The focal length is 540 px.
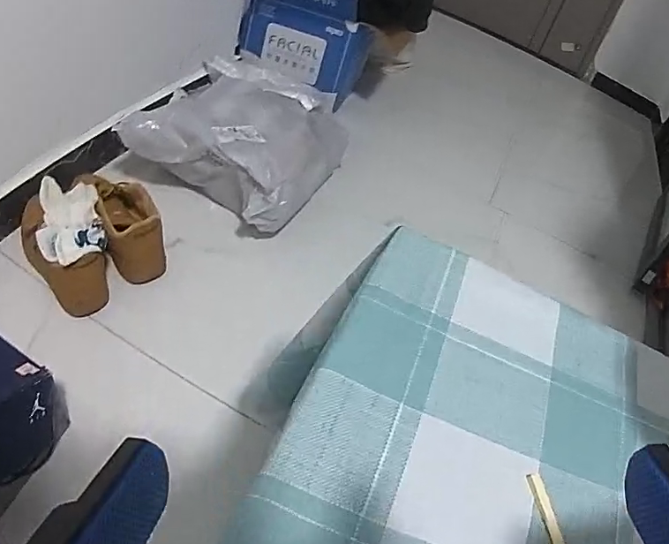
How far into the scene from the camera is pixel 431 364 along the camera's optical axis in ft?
1.027

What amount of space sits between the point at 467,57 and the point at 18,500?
2.020 m

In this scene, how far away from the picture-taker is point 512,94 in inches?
71.68

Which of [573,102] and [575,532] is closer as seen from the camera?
[575,532]

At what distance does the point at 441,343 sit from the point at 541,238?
38.71 inches

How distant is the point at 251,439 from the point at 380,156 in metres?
0.786

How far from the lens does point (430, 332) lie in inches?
12.95

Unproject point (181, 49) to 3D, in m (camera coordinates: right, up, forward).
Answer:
(-0.340, 0.480, 1.084)

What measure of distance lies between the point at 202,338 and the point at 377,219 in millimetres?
461

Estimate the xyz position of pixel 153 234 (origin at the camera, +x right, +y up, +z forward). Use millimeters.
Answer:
(-282, 59, 812)

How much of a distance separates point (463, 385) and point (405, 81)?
58.77 inches

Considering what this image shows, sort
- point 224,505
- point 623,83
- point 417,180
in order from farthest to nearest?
1. point 623,83
2. point 417,180
3. point 224,505

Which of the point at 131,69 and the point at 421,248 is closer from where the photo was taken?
the point at 421,248

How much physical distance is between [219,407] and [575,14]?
2.291m

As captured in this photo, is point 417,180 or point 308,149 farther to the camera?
point 417,180

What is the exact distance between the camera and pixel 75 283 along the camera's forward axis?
0.731 meters

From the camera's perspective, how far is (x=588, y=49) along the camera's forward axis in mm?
2166

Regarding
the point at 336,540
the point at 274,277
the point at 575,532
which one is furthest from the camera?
the point at 274,277

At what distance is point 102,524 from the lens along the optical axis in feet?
0.262

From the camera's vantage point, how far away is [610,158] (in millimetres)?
1676

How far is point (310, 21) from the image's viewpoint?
3.877ft

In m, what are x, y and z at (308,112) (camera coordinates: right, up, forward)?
(-0.058, 0.332, 1.105)

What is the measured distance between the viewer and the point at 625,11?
77.81 inches
